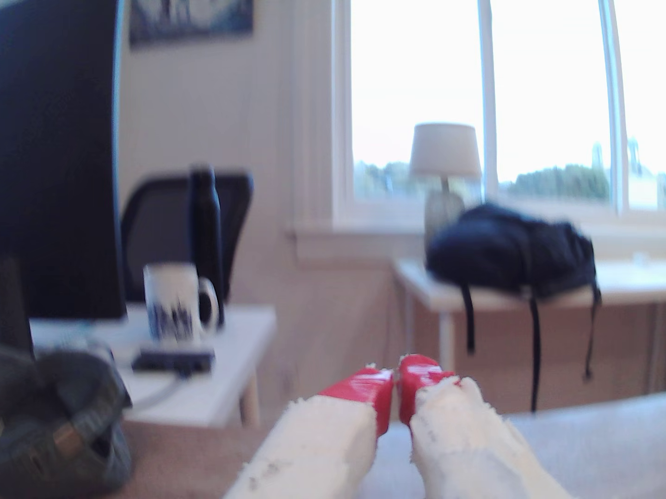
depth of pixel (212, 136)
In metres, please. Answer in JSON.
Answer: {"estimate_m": 1.56}
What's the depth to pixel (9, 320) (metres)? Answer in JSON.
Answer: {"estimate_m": 0.51}
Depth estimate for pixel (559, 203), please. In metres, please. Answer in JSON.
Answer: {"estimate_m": 1.62}
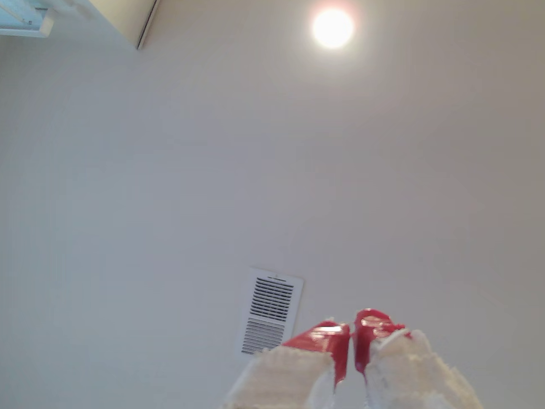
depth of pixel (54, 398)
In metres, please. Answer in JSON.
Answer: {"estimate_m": 0.73}
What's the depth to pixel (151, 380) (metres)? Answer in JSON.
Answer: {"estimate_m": 0.71}
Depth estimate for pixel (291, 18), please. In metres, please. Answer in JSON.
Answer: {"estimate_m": 0.72}
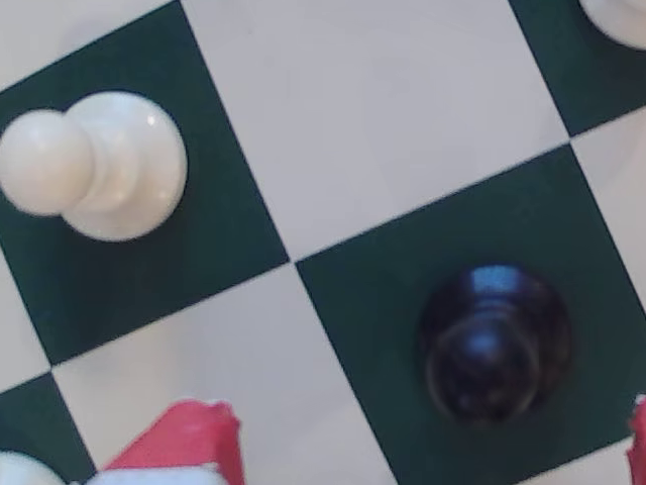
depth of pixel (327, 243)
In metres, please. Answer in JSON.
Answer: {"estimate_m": 0.15}
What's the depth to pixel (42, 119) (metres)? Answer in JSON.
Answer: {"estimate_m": 0.13}
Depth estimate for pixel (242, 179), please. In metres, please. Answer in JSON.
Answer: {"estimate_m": 0.15}
